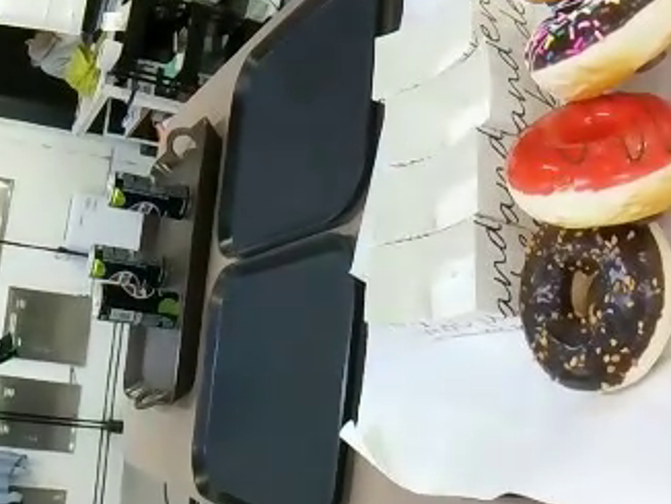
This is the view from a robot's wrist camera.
(1) Need to know if the point at (334, 145) is further from the camera than the point at (165, 371). (Y/N)
Solution: N
(2) camera to the point at (13, 317) longer than camera to the point at (651, 476)? (Y/N)
Solution: Y
(3) What's the range from the camera to the point at (291, 435) (mm)?
Solution: I'd say 594 millimeters.
